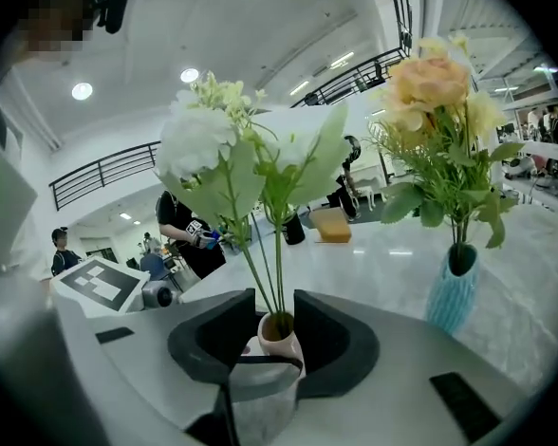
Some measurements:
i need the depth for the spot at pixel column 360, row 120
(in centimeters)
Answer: 248.4 centimeters
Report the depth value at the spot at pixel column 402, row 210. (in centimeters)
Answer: 10.6 centimeters
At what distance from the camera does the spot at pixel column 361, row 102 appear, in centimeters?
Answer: 310.6 centimeters
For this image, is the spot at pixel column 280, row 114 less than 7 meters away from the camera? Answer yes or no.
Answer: yes
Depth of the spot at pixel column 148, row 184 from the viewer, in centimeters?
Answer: 314.0 centimeters
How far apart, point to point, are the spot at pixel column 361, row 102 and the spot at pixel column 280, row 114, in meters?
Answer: 2.413 meters
